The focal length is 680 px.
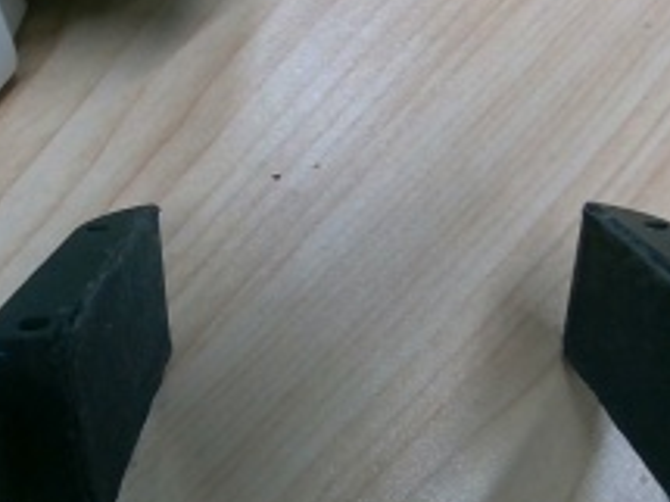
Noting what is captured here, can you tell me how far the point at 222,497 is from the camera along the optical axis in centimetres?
9.5

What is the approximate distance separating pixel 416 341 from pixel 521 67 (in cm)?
6.2

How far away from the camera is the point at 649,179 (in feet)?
0.400

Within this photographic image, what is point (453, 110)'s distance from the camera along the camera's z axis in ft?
0.421

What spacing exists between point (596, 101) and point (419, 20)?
39mm

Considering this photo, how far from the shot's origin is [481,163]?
0.403 ft

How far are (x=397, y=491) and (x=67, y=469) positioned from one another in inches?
1.84

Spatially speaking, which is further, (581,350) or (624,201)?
(624,201)

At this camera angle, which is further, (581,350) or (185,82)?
(185,82)

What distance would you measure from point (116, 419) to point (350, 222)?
0.176ft

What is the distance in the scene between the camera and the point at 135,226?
0.289 ft

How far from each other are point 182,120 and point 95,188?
2.1 centimetres

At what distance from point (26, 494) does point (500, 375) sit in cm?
6.8

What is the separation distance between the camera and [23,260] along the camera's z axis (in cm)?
11.2

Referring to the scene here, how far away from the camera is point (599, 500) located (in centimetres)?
9.6

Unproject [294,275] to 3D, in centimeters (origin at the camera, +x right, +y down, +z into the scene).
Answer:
(-0.7, 0.4, 11.2)

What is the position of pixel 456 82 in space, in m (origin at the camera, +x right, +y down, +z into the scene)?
(0.023, -0.032, 0.132)

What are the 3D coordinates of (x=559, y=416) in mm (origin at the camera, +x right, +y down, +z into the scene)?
(34, 25, 102)

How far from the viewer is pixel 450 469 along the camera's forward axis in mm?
98

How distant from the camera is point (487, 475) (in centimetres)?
9.7

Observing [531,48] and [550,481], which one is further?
[531,48]
